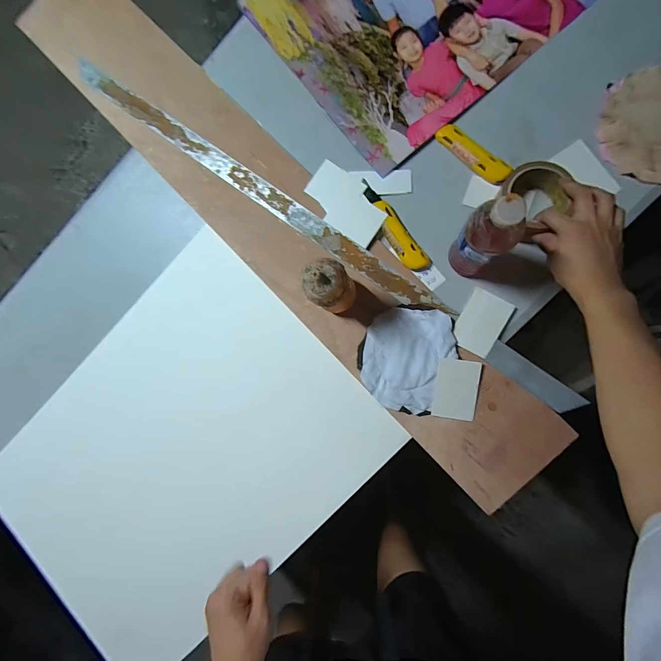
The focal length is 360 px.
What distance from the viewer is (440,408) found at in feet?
1.789

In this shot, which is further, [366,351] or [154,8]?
[154,8]

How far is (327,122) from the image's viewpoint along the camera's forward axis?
59.8cm

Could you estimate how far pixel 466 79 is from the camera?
0.568 metres

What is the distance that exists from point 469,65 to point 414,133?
13.3 cm

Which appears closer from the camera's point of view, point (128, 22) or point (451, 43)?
point (451, 43)

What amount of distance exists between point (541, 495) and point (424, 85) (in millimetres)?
1271

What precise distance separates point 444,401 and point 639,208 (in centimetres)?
40.0

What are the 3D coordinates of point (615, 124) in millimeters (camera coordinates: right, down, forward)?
(407, -294, 512)

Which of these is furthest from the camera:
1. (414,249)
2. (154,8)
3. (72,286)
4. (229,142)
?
(154,8)

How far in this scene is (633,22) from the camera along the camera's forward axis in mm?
533

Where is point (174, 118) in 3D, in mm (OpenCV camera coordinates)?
(-273, -373, 631)

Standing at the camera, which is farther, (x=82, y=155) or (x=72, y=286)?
(x=82, y=155)

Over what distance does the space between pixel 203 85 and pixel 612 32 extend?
0.651m

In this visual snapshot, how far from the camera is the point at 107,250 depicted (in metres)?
0.715

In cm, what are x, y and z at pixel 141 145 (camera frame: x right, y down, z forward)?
(-33.4, -32.7, 63.5)

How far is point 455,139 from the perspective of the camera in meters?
0.554

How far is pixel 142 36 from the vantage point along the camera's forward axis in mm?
645

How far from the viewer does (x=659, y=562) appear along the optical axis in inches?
9.97

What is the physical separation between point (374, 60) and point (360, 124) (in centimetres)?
10.6

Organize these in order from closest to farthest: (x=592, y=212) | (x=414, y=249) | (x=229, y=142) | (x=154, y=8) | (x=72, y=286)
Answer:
(x=592, y=212), (x=414, y=249), (x=229, y=142), (x=72, y=286), (x=154, y=8)

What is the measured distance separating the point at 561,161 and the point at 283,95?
45.5cm

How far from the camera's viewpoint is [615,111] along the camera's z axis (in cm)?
51.4
